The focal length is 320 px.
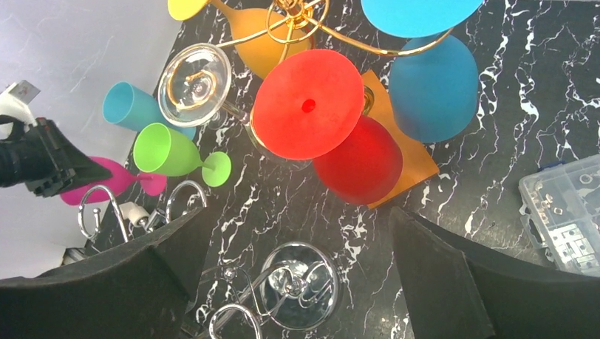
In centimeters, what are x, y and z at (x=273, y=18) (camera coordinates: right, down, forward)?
(-2.3, -13.0, 27.5)

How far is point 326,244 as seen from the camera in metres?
0.536

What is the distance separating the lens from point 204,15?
79.4 centimetres

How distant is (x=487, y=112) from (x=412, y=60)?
0.301 meters

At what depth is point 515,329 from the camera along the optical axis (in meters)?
0.062

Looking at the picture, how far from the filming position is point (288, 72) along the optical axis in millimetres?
215

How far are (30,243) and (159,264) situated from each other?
2.839 ft

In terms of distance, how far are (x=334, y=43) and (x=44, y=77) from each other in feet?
1.968

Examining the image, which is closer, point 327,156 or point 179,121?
point 179,121

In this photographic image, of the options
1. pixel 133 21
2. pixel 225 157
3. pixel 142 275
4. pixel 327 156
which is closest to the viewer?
pixel 142 275

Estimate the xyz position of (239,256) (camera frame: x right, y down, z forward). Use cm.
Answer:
(-11.2, 16.4, 60.1)

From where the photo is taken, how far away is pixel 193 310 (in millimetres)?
616

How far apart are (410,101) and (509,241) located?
0.955ft

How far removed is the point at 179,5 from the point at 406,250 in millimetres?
316

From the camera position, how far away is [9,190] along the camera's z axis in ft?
2.191

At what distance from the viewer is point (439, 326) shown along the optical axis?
9.4 centimetres

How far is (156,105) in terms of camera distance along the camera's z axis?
62.6 cm

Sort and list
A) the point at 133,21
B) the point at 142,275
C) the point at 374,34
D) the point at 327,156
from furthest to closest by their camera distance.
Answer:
the point at 133,21, the point at 374,34, the point at 327,156, the point at 142,275

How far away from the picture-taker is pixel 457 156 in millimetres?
482

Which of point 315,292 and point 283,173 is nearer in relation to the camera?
point 315,292

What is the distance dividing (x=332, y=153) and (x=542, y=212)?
0.318m

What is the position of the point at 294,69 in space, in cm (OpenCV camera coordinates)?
(-0.4, -6.6, 21.4)

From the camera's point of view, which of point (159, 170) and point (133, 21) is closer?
point (159, 170)
